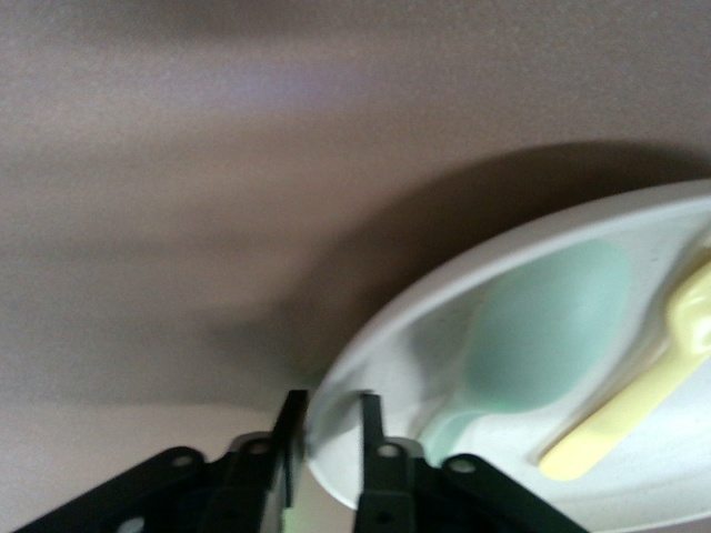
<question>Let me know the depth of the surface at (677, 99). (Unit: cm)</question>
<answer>approximately 9.5cm</answer>
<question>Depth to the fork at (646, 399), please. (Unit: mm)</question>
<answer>approximately 162mm</answer>
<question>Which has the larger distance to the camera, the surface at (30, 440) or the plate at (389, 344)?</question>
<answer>the surface at (30, 440)</answer>
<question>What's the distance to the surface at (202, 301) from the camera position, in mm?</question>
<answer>approximately 123mm</answer>
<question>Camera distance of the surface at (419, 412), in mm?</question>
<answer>approximately 153mm</answer>
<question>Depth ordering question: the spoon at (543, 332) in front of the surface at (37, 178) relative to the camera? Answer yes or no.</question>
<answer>no</answer>
